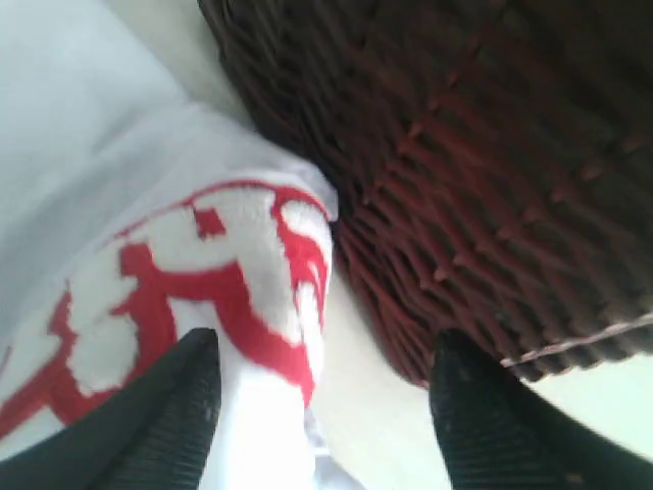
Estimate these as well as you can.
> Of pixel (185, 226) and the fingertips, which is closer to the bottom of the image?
the fingertips
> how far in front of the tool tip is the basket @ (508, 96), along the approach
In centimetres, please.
approximately 2.6 centimetres
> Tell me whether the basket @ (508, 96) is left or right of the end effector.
right
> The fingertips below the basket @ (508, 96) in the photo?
yes
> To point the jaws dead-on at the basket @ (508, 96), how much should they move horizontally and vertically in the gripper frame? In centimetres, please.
right: 4.6 centimetres and up: 5.8 centimetres
